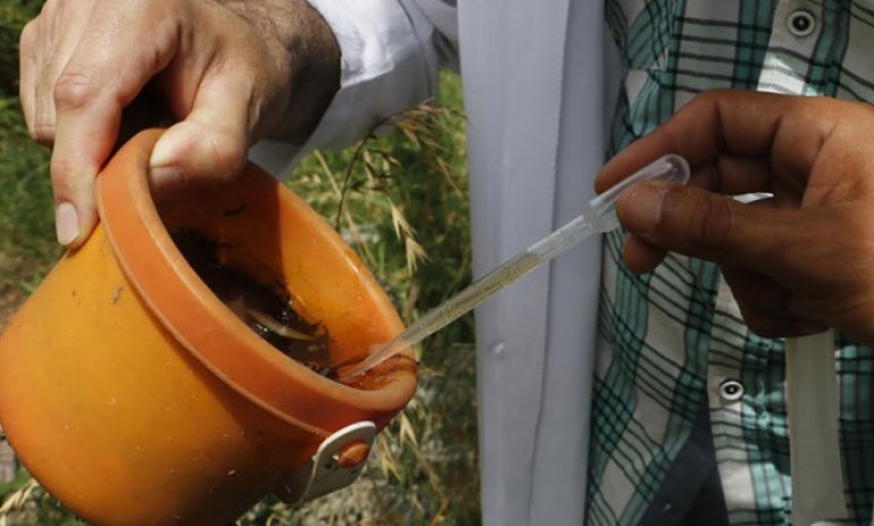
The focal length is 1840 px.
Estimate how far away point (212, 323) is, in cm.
61.0
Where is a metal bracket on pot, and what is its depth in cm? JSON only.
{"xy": [329, 465], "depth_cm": 64.8}
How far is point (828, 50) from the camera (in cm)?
73.0
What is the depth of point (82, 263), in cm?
65.0
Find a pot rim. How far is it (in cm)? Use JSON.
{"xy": [225, 327], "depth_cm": 60.9}
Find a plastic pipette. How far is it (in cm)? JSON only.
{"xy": [527, 260], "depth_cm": 71.5}
